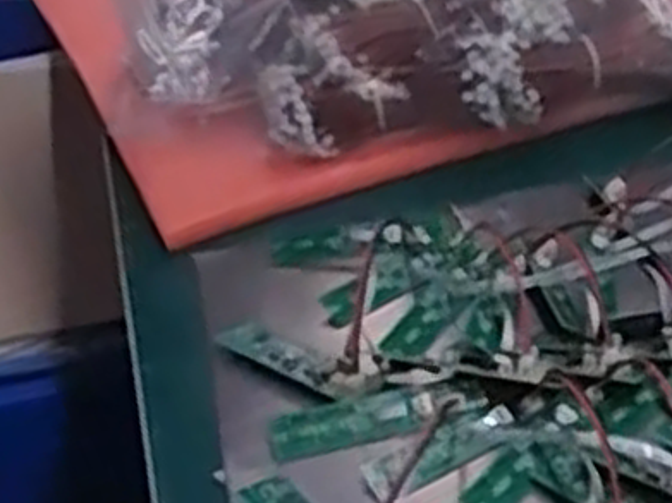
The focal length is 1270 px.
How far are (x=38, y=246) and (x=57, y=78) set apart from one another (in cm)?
16.2

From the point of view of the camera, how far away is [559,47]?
0.664m

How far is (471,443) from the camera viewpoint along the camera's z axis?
19.21 inches

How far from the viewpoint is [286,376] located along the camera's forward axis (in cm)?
53.2

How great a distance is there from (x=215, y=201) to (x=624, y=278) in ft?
0.653

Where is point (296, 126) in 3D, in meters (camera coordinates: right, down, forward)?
(-0.020, -0.064, 0.648)

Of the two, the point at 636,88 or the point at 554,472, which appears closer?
the point at 554,472

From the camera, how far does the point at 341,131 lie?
0.655 meters

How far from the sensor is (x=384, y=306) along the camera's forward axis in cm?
57.1

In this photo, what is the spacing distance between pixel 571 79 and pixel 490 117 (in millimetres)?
50

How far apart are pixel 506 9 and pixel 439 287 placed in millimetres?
171

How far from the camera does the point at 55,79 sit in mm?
1168

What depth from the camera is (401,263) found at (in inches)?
22.81

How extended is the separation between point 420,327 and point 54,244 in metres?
0.732

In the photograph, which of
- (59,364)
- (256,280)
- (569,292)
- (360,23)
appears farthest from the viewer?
(59,364)

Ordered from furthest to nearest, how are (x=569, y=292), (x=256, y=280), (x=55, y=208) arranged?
(x=55, y=208), (x=256, y=280), (x=569, y=292)

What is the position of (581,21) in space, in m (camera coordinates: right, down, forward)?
(0.133, -0.125, 0.677)

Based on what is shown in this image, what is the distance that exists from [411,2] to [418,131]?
6.7cm

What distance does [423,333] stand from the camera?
0.547m

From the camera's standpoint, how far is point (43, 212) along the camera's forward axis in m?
1.205

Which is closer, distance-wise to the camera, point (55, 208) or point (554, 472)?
point (554, 472)

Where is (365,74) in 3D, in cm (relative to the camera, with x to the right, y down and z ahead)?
(1.5, -9.1, 65.2)

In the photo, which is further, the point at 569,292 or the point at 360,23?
the point at 360,23
